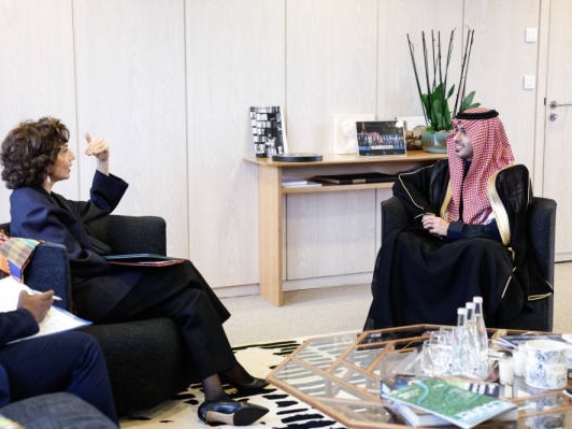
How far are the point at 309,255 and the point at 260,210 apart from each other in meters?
0.48

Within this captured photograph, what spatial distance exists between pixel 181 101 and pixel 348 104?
3.65 feet

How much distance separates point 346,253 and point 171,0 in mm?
1946

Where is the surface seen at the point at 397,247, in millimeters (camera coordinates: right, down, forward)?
(531, 159, 4075)

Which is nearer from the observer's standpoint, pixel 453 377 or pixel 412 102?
pixel 453 377

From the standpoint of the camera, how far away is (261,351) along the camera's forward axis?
163 inches

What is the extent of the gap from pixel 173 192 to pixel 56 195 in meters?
1.51

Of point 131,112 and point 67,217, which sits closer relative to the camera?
point 67,217

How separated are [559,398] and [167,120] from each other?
3.11 meters

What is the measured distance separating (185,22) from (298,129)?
0.96m

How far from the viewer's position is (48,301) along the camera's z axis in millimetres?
2756

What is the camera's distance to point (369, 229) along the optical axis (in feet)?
18.4

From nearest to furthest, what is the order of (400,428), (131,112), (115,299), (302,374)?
(400,428)
(302,374)
(115,299)
(131,112)

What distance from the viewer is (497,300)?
3.75m

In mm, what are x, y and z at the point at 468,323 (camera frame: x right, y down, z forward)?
(558, 332, 2618)

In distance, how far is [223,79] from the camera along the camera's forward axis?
198 inches

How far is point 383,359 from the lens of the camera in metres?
2.71

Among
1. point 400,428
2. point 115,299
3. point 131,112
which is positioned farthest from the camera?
point 131,112

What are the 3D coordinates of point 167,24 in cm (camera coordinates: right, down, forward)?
(-68, -109, 486)

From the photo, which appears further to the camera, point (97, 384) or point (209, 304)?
point (209, 304)

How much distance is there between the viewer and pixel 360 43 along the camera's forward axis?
17.7ft

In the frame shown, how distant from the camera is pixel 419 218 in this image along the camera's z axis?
13.8ft

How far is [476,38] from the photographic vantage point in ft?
18.8
